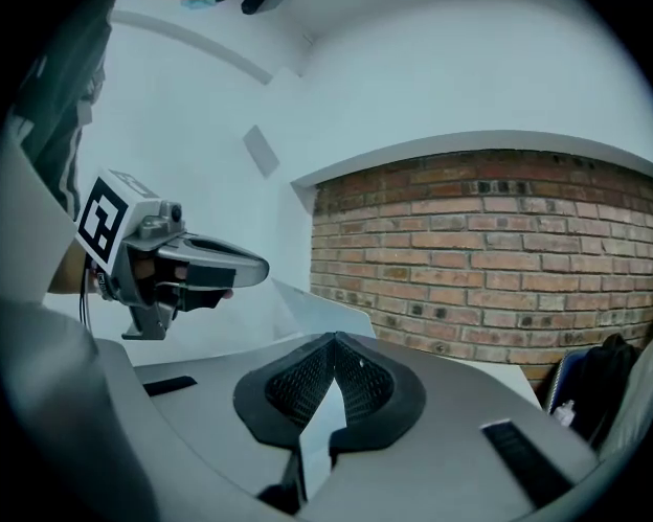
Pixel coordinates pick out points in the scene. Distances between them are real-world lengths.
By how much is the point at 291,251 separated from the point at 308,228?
5.89 inches

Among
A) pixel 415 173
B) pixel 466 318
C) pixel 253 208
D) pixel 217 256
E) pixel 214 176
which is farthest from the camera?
pixel 253 208

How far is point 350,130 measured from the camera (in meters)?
0.461

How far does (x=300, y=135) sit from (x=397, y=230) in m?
0.612

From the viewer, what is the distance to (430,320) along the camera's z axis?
1.450ft

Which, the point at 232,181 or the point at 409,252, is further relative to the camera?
the point at 232,181

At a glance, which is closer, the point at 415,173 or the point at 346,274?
the point at 415,173

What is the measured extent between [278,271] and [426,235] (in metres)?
0.580

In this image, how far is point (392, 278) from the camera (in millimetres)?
529

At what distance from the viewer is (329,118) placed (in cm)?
51.4

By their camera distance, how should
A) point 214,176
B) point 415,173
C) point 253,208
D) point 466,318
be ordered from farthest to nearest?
point 253,208
point 214,176
point 415,173
point 466,318

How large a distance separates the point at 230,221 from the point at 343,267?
0.523 meters

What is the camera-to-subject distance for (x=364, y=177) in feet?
1.954

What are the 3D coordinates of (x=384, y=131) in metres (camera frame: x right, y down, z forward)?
(0.179, -0.402, 0.387)

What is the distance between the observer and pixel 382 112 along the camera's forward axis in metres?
0.381

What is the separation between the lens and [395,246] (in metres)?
0.527

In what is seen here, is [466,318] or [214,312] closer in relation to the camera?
[466,318]

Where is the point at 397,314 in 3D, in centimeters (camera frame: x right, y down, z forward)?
(24.7, 18.9, 51.4)

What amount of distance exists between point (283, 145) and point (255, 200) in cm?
28.1

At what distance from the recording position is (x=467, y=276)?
1.243 feet

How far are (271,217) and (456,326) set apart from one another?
2.592ft

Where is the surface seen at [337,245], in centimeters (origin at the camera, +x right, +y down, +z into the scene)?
(4.8, -6.8, 68.1)

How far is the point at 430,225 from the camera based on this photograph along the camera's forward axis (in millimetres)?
452
